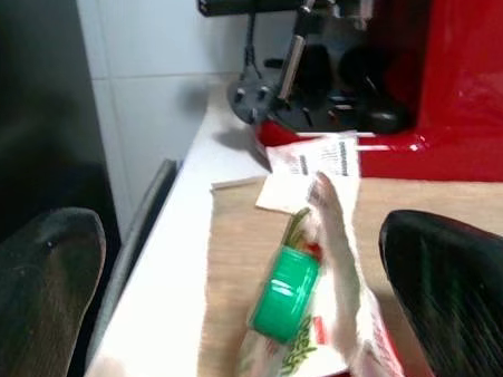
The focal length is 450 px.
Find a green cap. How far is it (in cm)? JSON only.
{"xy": [280, 311], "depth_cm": 14.4}
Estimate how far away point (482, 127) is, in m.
0.352
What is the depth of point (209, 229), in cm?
35.2
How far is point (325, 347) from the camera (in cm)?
12.8
